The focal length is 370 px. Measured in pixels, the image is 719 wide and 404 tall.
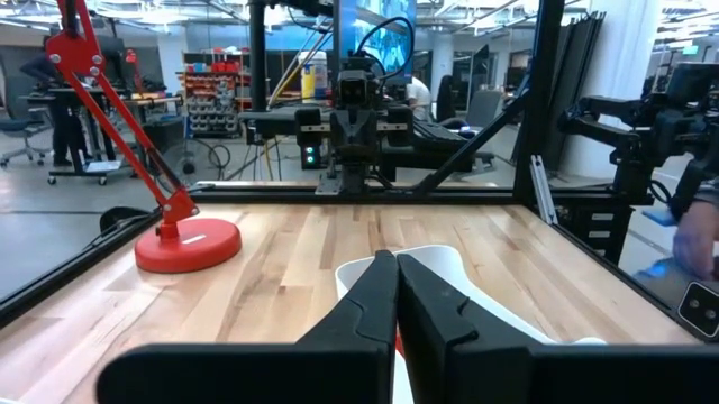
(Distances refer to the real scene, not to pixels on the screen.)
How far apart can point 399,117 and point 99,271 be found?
1.507ft

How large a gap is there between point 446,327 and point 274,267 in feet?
1.245

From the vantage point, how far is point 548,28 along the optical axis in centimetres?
64.5

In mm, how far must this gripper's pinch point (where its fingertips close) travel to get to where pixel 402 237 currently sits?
376

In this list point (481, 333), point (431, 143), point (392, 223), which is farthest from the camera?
point (431, 143)

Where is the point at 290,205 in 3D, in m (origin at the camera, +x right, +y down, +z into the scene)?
(-0.114, 0.000, 0.576)

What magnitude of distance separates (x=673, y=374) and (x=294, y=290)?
0.371 metres

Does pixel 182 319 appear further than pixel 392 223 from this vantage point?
No

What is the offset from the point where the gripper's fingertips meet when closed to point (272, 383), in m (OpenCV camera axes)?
(-0.019, -0.001, -0.074)

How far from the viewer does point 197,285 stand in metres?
0.392

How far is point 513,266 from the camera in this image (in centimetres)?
42.1

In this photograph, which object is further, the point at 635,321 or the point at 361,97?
the point at 361,97

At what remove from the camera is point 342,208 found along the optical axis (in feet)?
1.872

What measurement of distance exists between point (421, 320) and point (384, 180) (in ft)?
1.881

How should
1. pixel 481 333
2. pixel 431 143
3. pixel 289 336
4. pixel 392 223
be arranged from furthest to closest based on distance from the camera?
1. pixel 431 143
2. pixel 392 223
3. pixel 289 336
4. pixel 481 333

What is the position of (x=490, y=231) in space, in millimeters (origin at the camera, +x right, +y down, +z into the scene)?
(175, 36, 497)

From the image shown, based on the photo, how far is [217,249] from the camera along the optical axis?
42.8 cm

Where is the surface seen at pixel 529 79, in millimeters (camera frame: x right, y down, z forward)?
(319, -242, 690)

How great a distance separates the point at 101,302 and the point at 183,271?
8.1 centimetres

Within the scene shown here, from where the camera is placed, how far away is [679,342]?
317 millimetres

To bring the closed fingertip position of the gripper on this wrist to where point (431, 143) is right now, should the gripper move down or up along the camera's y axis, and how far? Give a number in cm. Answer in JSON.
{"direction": "up", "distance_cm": 15.3}

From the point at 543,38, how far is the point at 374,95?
0.356m

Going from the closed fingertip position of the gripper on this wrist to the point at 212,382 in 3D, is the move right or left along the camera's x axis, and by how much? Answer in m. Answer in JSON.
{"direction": "left", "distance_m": 0.025}

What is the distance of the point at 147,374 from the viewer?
0.036m

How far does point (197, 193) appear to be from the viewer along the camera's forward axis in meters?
0.617

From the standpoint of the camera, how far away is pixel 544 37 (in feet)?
2.140
